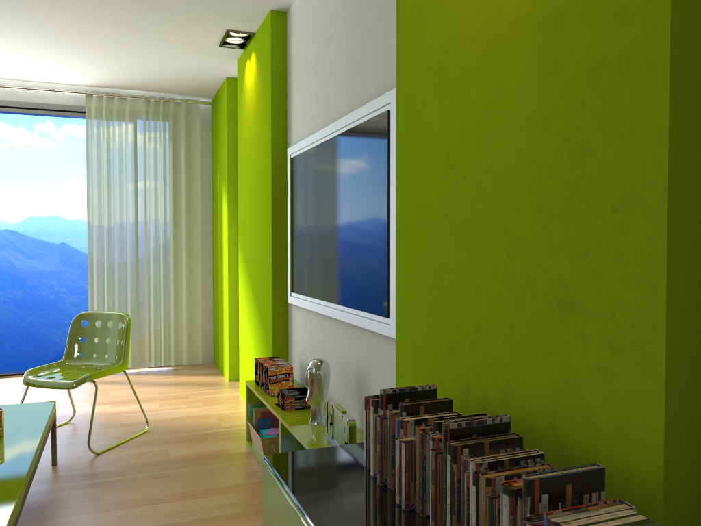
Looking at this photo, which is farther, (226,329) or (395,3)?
(226,329)

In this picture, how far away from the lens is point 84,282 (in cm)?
1137

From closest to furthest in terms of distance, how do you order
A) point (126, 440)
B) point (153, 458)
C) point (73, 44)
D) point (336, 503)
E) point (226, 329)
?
point (336, 503) < point (153, 458) < point (126, 440) < point (73, 44) < point (226, 329)

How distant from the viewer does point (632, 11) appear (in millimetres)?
1124

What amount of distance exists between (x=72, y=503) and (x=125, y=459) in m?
0.57

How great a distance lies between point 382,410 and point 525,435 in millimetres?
357

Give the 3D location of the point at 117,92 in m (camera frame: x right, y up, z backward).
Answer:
(-2.20, 1.61, -5.74)

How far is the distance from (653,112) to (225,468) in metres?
2.82

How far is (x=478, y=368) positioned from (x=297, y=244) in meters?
2.01

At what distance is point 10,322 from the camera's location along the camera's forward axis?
10.9 m

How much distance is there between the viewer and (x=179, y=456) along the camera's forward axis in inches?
135

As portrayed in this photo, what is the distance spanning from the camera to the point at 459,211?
1703mm

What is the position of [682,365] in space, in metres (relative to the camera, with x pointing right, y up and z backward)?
(0.59, -0.18, -1.08)

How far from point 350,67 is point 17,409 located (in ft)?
7.89

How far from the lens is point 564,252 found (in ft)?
4.28

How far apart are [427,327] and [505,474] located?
786 mm

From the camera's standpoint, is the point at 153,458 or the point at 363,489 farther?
the point at 153,458

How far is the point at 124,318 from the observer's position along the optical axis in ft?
12.7

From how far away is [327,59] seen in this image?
10.0 ft

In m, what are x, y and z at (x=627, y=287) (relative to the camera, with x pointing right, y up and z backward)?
(0.52, -0.05, -1.14)

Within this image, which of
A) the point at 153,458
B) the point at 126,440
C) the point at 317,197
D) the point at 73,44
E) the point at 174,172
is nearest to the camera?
the point at 317,197

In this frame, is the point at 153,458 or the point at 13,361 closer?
the point at 153,458

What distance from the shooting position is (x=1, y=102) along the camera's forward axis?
538cm
